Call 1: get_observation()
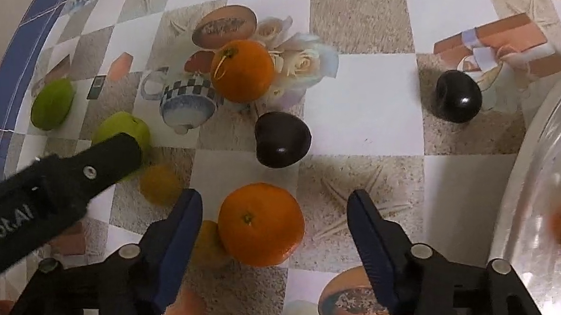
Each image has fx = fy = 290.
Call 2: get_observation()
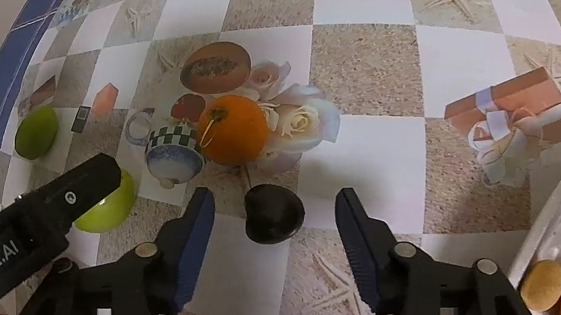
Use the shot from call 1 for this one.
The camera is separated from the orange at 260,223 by 11.6 cm.
